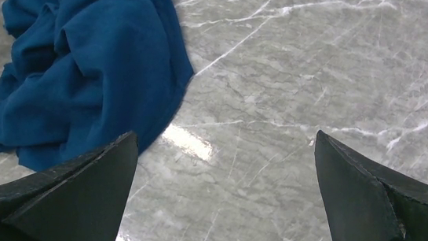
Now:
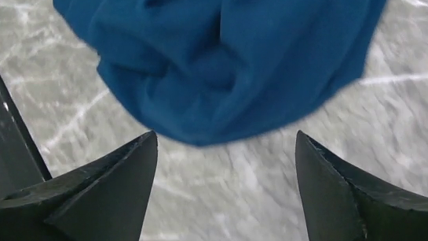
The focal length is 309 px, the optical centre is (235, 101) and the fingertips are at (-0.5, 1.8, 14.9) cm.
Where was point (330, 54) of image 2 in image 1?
[153, 57]
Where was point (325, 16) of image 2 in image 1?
[134, 36]
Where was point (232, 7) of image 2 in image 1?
[77, 49]
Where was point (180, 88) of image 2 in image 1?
[81, 132]
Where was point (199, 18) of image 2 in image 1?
[63, 67]
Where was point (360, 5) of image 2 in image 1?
[156, 30]
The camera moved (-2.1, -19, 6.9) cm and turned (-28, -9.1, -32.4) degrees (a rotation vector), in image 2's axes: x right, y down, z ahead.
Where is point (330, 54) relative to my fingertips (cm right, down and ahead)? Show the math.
Same point in image 1: (153, 57)
Lens distortion: small
With the camera's turn undone = (153, 57) rotated by (28, 9.1, 32.4) degrees = (281, -147)
Shift in y = -147 - 54 = -201 px
Pixels from centre = -147 - 101 = -248 px
Depth = (focal length × move down - pixels from centre × move ahead) / shift = (309 × (-19) - (-248) × 6.9) / (-201) = (-5871 - (-1711.2)) / (-201) = -4159.8 / (-201) = 20.7 cm
Right of the camera = (x - centre x) × depth / focal length = (330 - 235) × 20.7 / 309 = 6.4 cm
Down from the camera = (y - centre y) × depth / focal length = (54 - 101) × 20.7 / 309 = -3.1 cm
Offset = (right, down, depth) - fingertips = (6.4, -3.1, 20.7) - (-0.5, 1.8, 14.9) = (6.9, -4.9, 5.8) cm
Between the fingers? no
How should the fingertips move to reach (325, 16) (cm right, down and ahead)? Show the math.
Same point in image 1: (134, 36)
Lens distortion: small
With the camera's turn undone = (134, 36) rotated by (28, 9.1, 32.4) degrees = (276, -191)
Shift in y = -191 - 16 = -207 px
Pixels from centre = -191 - 101 = -292 px
Depth = (focal length × move down - pixels from centre × move ahead) / shift = (309 × (-19) - (-292) × 6.9) / (-207) = (-5871 - (-2014.8)) / (-207) = -3856.2 / (-207) = 18.6 cm
Right of the camera = (x - centre x) × depth / focal length = (325 - 235) × 18.6 / 309 = 5.4 cm
Down from the camera = (y - centre y) × depth / focal length = (16 - 101) × 18.6 / 309 = -5.1 cm
Offset = (right, down, depth) - fingertips = (5.4, -5.1, 18.6) - (-0.5, 1.8, 14.9) = (5.9, -6.9, 3.7) cm
Between the fingers? no
